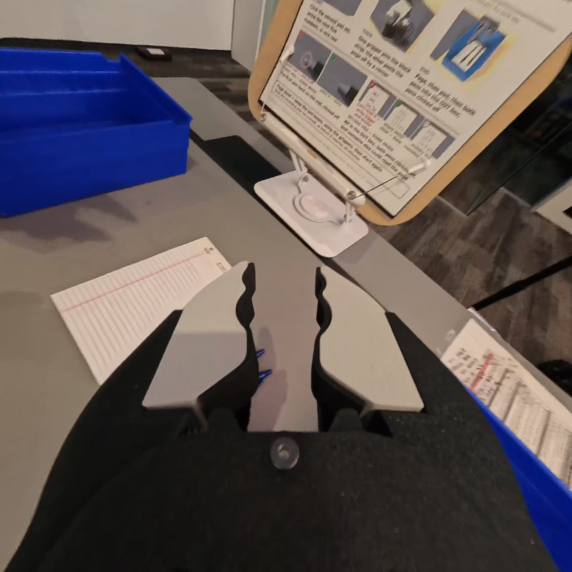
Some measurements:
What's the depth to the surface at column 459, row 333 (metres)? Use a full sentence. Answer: The surface at column 459, row 333 lies at roughly 0.439 m from the camera.
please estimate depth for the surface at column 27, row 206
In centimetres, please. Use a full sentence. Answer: The surface at column 27, row 206 lies at roughly 32.1 cm from the camera.
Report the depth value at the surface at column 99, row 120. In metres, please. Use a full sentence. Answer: The surface at column 99, row 120 lies at roughly 0.459 m from the camera.
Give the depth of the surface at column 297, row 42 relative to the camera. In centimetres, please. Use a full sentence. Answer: From where the picture was taken, the surface at column 297, row 42 is about 33.1 cm away.
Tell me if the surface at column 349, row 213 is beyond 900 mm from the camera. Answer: no
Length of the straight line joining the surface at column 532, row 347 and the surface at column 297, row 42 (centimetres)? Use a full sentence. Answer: The straight-line distance between the surface at column 532, row 347 and the surface at column 297, row 42 is 210.8 cm.
